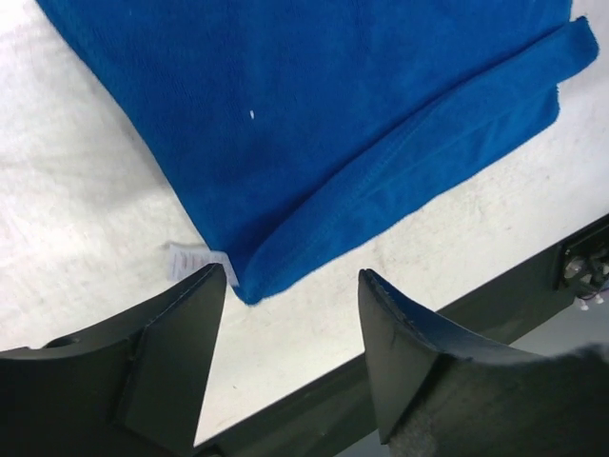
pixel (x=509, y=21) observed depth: 0.245m
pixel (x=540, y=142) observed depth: 0.321m
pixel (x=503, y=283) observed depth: 0.395m
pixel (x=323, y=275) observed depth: 0.279m
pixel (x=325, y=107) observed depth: 0.213m
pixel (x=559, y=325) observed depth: 0.507m
